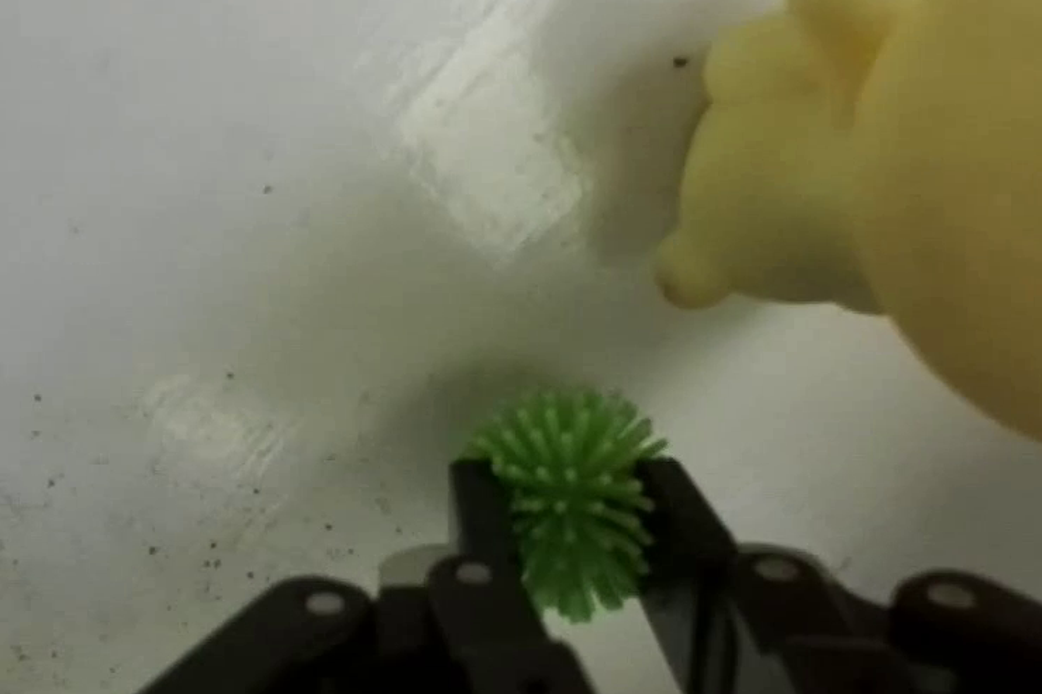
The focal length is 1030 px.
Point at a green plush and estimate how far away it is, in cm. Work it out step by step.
Position in the image: (576, 539)
Edges: (538, 392), (633, 597)
Apparent span = sqrt((633 - 538)^2 + (597 - 392)^2) = 226 px
Physical span: about 3.6 cm
Depth = focal length * physical span / apparent span = 1030 * 3.6 / 226 = 16.4 cm
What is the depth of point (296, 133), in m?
0.168
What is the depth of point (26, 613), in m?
0.193
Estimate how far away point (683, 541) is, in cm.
14.0
